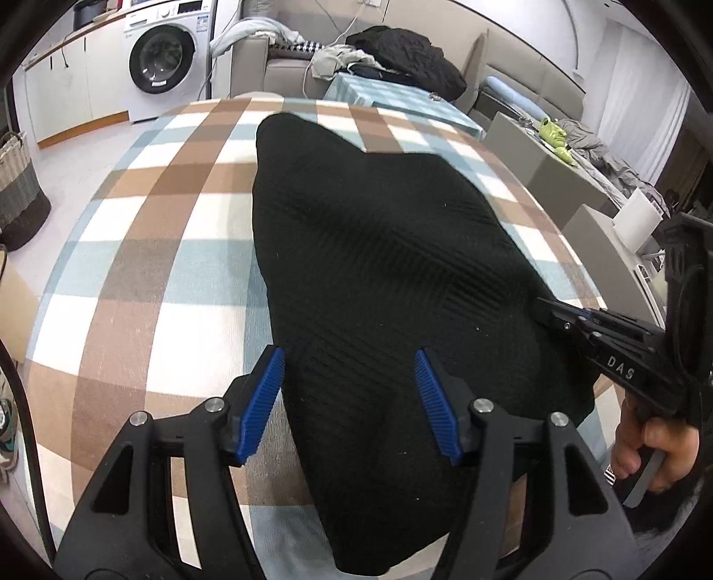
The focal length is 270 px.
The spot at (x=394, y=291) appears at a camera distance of 7.7 in.
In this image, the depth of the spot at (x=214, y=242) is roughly 9.1 in.
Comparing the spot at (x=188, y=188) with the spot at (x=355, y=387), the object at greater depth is the spot at (x=188, y=188).
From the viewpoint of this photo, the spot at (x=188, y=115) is 15.4 in away.
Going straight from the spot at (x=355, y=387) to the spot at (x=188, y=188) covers 11.0 in.
